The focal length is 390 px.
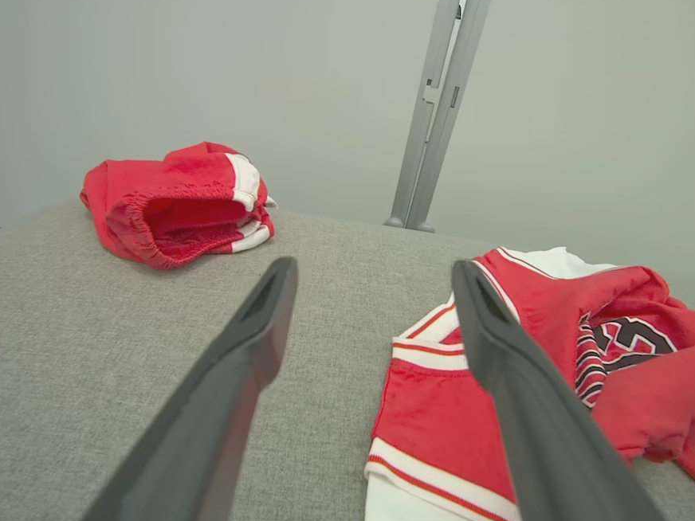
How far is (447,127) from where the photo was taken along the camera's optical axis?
2.225ft

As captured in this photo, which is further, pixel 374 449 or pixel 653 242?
pixel 653 242

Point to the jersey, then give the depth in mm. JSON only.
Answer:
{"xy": [618, 375], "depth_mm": 207}

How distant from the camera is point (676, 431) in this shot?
0.591ft

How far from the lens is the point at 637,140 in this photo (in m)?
0.666

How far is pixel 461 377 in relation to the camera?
245 millimetres

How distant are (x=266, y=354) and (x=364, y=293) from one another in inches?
9.49

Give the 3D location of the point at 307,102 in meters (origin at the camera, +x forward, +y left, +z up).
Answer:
(0.667, 0.069, 0.275)

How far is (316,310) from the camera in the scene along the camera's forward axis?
29.3 centimetres

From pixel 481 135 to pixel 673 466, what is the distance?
0.578 meters

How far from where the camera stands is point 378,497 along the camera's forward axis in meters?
0.186

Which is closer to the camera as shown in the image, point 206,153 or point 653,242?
point 206,153

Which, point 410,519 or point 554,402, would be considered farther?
point 410,519

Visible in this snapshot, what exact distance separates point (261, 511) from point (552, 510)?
6.43 inches

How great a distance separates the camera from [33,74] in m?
0.659

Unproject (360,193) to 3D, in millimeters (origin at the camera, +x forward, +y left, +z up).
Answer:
(749, -26, 130)

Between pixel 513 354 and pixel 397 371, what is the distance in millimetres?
178

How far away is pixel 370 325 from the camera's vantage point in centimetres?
28.6
